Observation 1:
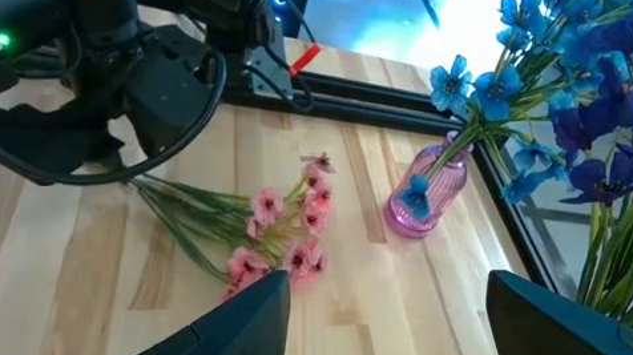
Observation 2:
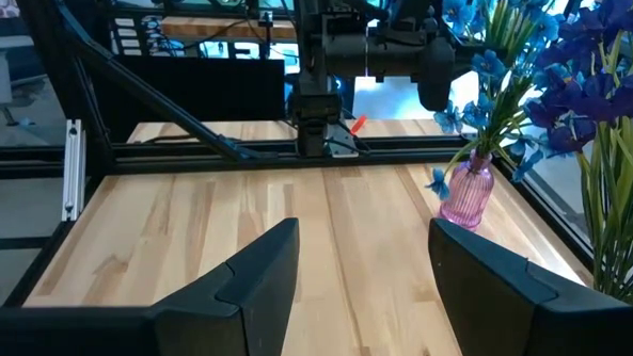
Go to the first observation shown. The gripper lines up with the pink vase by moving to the right.
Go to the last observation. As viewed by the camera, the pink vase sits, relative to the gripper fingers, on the right.
